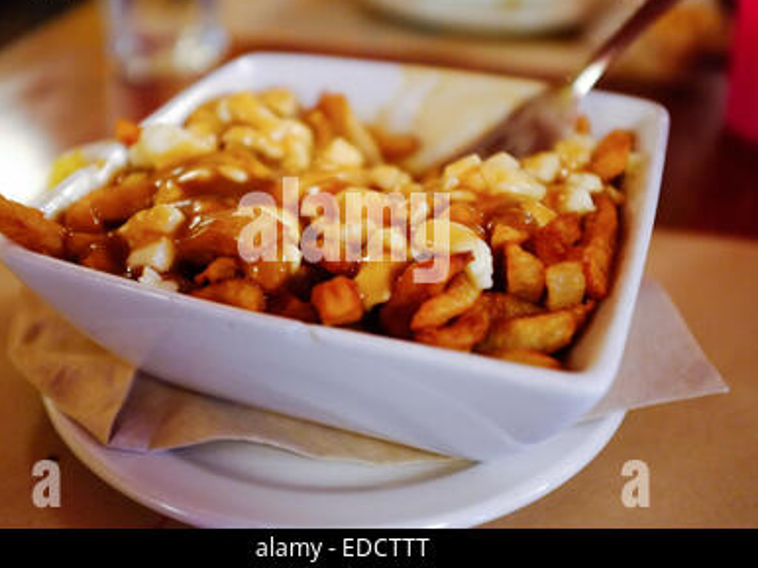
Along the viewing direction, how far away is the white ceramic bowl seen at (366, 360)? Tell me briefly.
Approximately 0.331 m.

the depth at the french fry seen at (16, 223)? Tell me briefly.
Somewhere near 0.376 m.

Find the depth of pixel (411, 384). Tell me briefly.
0.332 m from the camera.

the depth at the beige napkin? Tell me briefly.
Around 0.377 m.

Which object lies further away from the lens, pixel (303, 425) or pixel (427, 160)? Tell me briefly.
pixel (427, 160)

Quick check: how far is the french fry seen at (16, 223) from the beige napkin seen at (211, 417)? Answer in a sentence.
It comes to 0.081 m.

